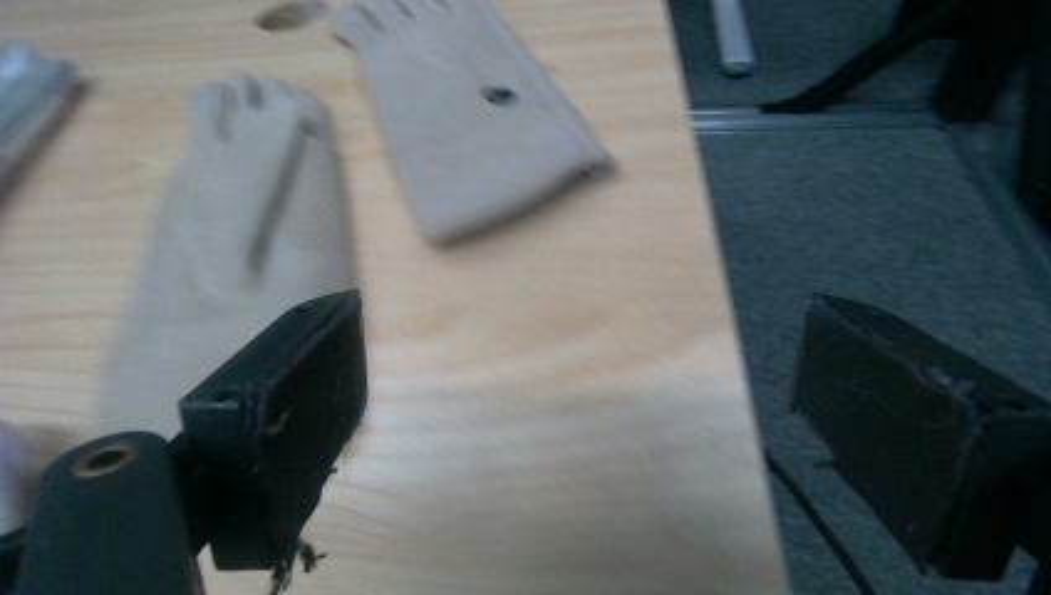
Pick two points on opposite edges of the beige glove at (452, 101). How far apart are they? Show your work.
True size ≈ 8.2 cm
Opposite edges: (386, 130), (536, 65)
Size in the image = √((536 − 386)² + (130 − 65)²) = 163 px
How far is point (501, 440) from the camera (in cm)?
16.5
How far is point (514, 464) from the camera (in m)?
0.160
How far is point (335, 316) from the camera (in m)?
0.083
